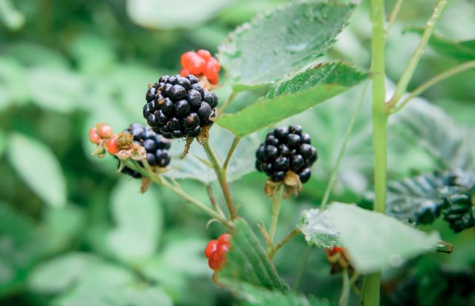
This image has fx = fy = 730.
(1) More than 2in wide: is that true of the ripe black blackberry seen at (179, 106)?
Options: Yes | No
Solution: No
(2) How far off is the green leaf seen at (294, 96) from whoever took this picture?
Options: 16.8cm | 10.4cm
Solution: 16.8cm
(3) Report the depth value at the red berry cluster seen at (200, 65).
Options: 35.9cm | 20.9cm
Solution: 20.9cm
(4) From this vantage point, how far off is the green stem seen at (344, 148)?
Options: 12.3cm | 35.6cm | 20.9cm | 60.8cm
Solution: 20.9cm
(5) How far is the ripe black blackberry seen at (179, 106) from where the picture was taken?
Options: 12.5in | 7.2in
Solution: 7.2in
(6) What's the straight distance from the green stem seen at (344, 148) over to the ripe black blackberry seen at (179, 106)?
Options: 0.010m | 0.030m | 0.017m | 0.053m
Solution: 0.053m
